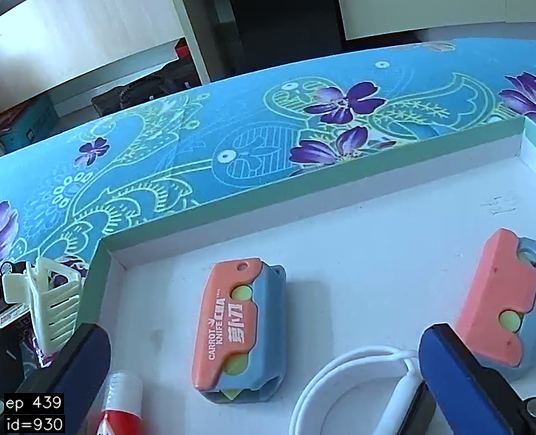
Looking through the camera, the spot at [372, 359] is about 137 mm away.
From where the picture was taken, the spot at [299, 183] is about 223 mm away.
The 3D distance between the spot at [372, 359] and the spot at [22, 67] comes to 1700 mm.
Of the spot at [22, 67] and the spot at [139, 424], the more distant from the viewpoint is the spot at [22, 67].
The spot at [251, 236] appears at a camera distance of 236 mm.
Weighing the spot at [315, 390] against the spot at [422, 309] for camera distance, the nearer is the spot at [315, 390].
